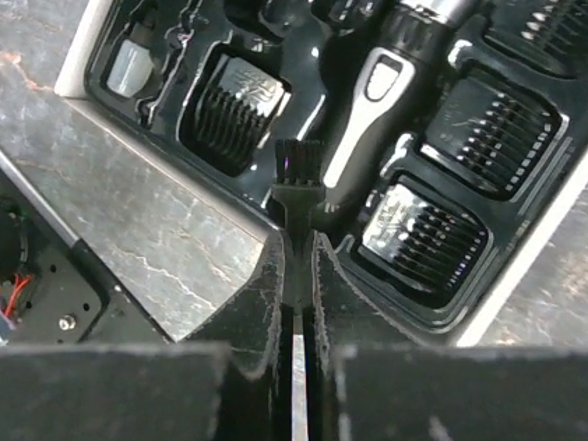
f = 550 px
Find the depth of the small bottle. Round it. Reply in plain English. The small bottle sits about 0.32 m away.
Length of the small bottle? Round it. Reply in plain English. close to 0.05 m
